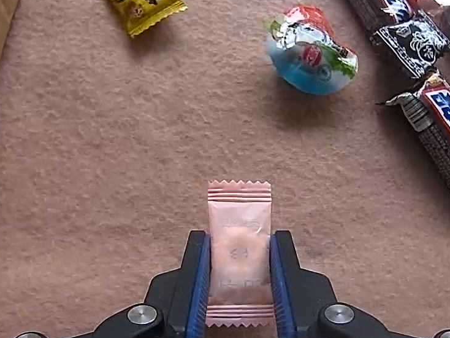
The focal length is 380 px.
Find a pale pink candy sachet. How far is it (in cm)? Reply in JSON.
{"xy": [240, 253], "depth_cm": 11.8}
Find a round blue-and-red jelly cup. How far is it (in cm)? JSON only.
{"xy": [309, 56], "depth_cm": 14.8}
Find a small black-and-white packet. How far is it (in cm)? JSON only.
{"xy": [416, 41], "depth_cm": 15.6}
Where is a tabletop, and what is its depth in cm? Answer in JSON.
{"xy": [100, 118], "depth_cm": 14.5}
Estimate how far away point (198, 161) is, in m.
0.145
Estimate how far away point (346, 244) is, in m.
0.143
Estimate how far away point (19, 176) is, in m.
0.131
